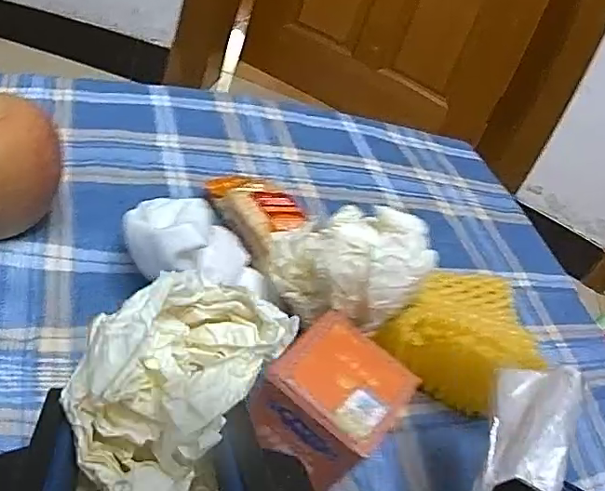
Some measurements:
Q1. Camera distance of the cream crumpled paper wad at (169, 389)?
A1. 4.0 in

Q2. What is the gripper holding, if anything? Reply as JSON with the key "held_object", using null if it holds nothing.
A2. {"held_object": "crumpled cream paper"}

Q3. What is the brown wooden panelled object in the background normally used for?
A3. Closing off a doorway

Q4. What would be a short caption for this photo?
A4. Assorted litter on a tablecloth

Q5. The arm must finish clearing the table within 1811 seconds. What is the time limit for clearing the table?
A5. The time limit is 1811 seconds.

